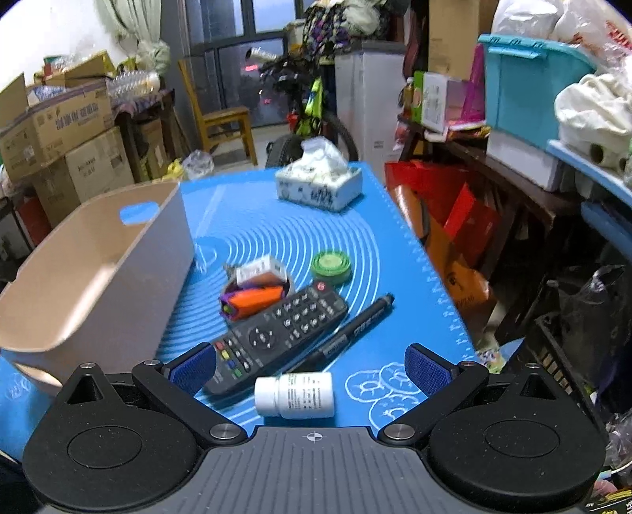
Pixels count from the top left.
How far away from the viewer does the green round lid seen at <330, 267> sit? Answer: 34.5 centimetres
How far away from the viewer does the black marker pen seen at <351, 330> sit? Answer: 27.8 centimetres
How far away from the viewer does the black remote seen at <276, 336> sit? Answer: 26.8 centimetres
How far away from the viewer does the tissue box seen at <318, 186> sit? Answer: 46.7 centimetres
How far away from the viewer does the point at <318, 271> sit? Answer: 34.0 centimetres
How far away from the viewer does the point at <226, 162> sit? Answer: 216.9 centimetres
